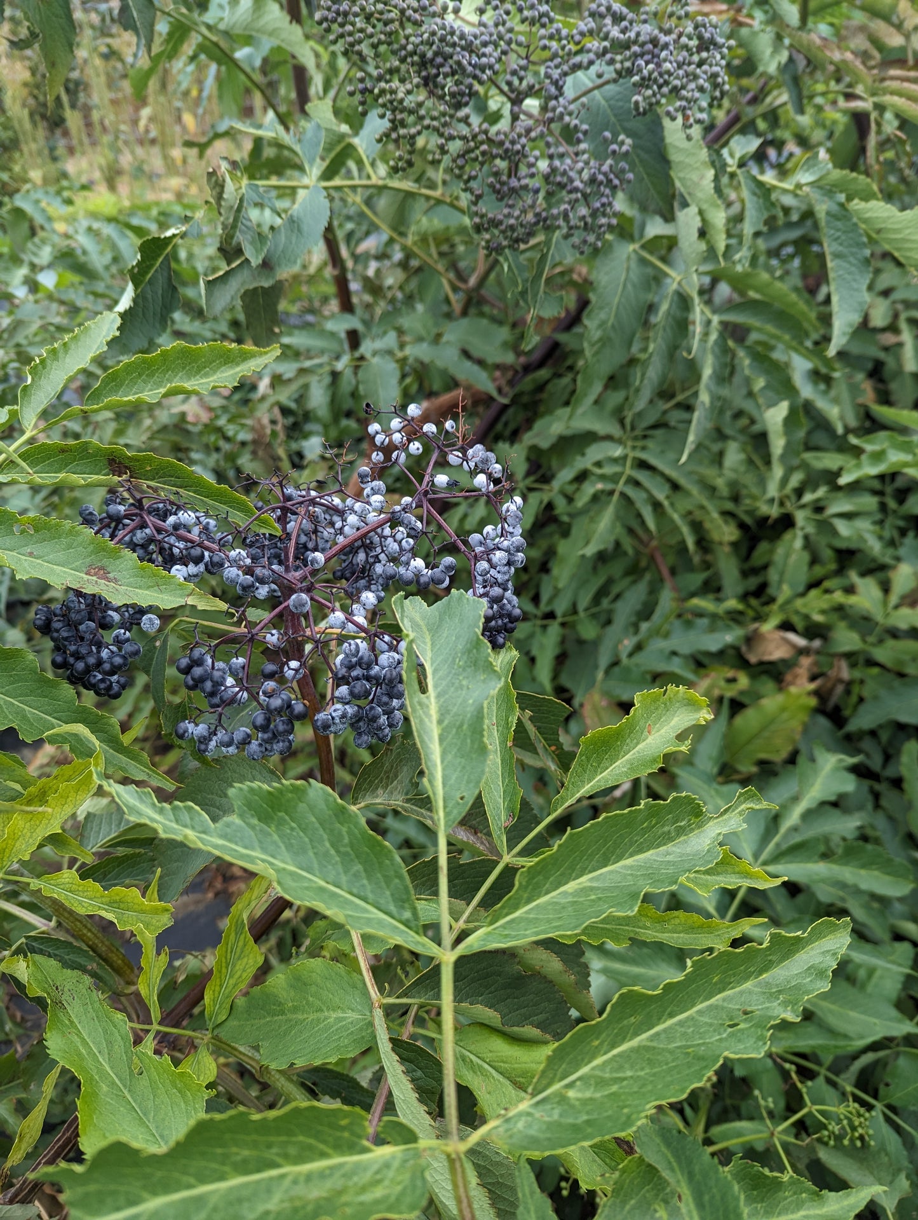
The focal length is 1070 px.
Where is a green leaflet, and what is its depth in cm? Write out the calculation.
Pixel: (667, 1039)
Edges: (499, 1142), (846, 930)
Span in pixels = sqrt((846 - 499)^2 + (1142 - 930)^2) = 407 px
Physical span ≈ 10.5 cm
Depth = focal length * physical span / span in pixels = 1070 * 10.5 / 407 = 27.6 cm
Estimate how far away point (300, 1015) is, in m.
0.36
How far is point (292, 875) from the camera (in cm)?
27.8
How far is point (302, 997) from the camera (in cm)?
35.6
